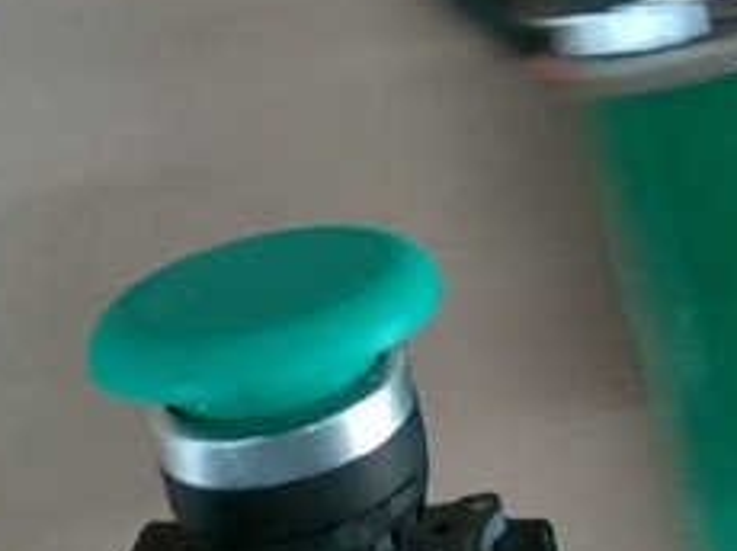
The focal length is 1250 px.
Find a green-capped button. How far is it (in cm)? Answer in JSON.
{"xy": [264, 325], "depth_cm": 12.7}
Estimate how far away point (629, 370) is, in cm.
29.5
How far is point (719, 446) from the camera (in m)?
0.225
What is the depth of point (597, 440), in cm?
30.2
